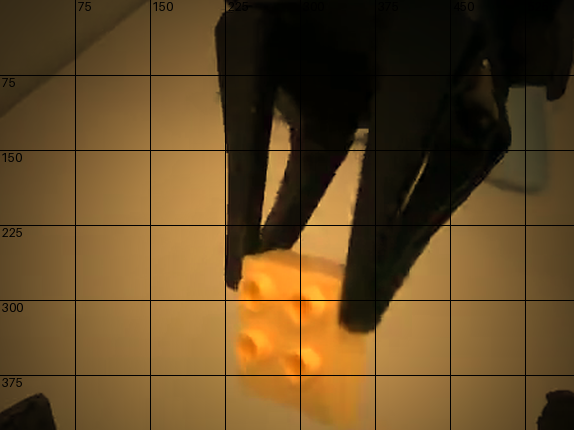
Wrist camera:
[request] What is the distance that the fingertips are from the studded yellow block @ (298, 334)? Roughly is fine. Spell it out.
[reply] four centimetres
